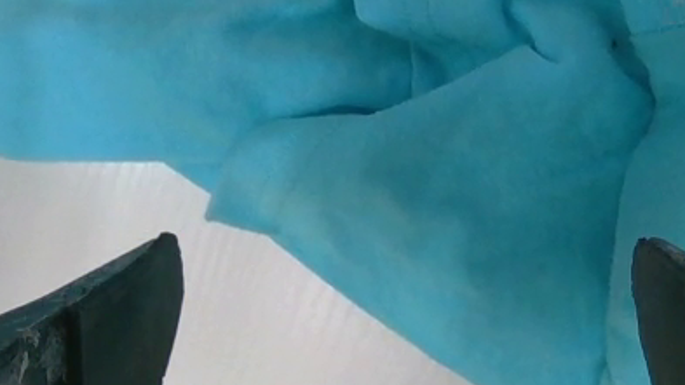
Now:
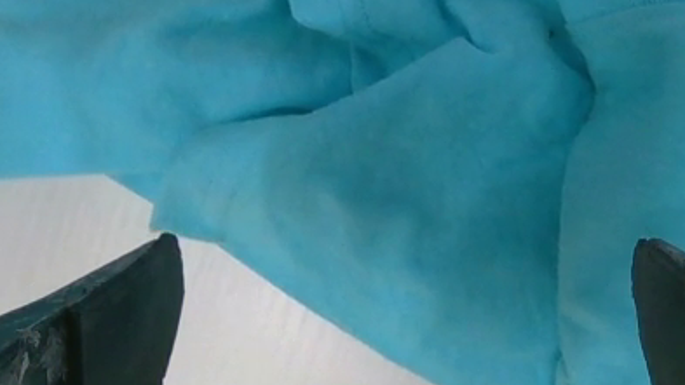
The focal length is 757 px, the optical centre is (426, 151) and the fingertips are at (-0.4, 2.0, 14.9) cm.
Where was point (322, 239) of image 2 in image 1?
[374, 237]
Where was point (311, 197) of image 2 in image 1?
[366, 196]
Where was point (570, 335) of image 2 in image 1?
[618, 346]
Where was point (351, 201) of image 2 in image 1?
[405, 201]
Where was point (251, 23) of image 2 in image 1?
[315, 21]
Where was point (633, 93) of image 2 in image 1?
out of view
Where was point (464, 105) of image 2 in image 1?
[524, 112]
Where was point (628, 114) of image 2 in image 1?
out of view
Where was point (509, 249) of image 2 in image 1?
[561, 258]
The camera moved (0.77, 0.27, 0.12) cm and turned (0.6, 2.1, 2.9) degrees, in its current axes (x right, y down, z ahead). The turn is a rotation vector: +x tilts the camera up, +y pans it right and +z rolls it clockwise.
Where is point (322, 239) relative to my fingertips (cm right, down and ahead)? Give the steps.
In image 1: (374, 237)
Lens distortion: small
Without the rotation = (374, 237) rotated by (-0.6, -2.1, -2.9) degrees = (351, 249)
Disparity in x = 351 - 322 = 29 px
Pixels from centre = 351 - 426 = -75 px
Depth = (focal length * move right - pixels from centre * move ahead) / disparity = (757 * 0.77 - (-75) * 0.12) / 29 = (582.89 - (-9)) / 29 = 591.89 / 29 = 20.4 cm
Right of the camera = (x - centre x) * depth / focal length = (322 - 426) * 20.4 / 757 = -2.8 cm
Down from the camera = (y - centre y) * depth / focal length = (239 - 151) * 20.4 / 757 = 2.4 cm
Offset = (right, down, depth) - fingertips = (-2.8, 2.4, 20.4) - (-0.4, 2.0, 14.9) = (-2.4, 0.4, 5.5) cm
Between the fingers? no
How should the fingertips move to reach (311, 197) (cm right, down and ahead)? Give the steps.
In image 1: (366, 196)
Lens distortion: small
Without the rotation = (366, 196) rotated by (-0.6, -2.1, -2.9) degrees = (341, 208)
Disparity in x = 341 - 311 = 30 px
Pixels from centre = 341 - 426 = -85 px
Depth = (focal length * move right - pixels from centre * move ahead) / disparity = (757 * 0.77 - (-85) * 0.12) / 30 = (582.89 - (-10.2)) / 30 = 593.09 / 30 = 19.8 cm
Right of the camera = (x - centre x) * depth / focal length = (311 - 426) * 19.8 / 757 = -3.0 cm
Down from the camera = (y - centre y) * depth / focal length = (197 - 151) * 19.8 / 757 = 1.2 cm
Offset = (right, down, depth) - fingertips = (-3.0, 1.2, 19.8) - (-0.4, 2.0, 14.9) = (-2.6, -0.8, 4.9) cm
Between the fingers? no
